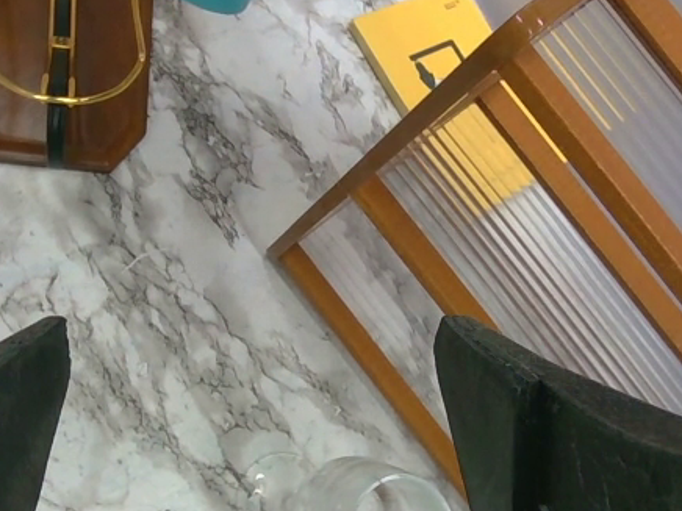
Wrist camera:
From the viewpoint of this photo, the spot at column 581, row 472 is 8.5 centimeters away.
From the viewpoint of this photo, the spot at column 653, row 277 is 41.4 centimeters away.
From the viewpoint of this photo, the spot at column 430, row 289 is 35.6 centimeters away.
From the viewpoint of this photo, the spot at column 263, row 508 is 43.7 centimeters away.
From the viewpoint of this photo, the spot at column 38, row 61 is 44.1 centimeters away.
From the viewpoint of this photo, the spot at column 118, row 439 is 40.9 centimeters away.
